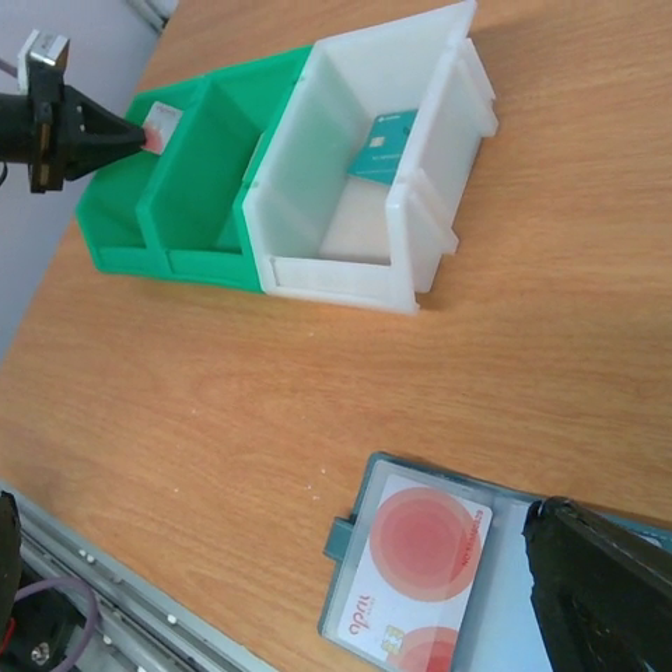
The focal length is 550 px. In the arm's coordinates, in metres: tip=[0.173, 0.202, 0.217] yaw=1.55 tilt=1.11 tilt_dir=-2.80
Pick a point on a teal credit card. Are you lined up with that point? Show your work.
Teal credit card: at (375, 161)
Spot straight below the gripper: (552, 607)
Offset right in the picture ~ -0.045 m
Offset up in the picture ~ 0.296 m
Picture right, in the arm's axes = (cos(yaw), sin(yaw)) = (cos(1.55), sin(1.55)) = (0.021, 1.000)
Picture up, in the arm's axes = (-sin(yaw), cos(yaw)) = (-1.000, 0.021)
Move = offset right * picture right + offset up * picture up = -0.045 * (0.021, 1.000) + 0.296 * (-1.000, 0.021) = (-0.297, -0.039) m
Goal = tip + move = (0.173, 0.202) + (-0.297, -0.039) = (-0.124, 0.163) m
Distance to move = sqrt((-0.297)**2 + (-0.039)**2) = 0.300 m
Lined up (within 0.02 m)? 0.300 >= 0.02, so no
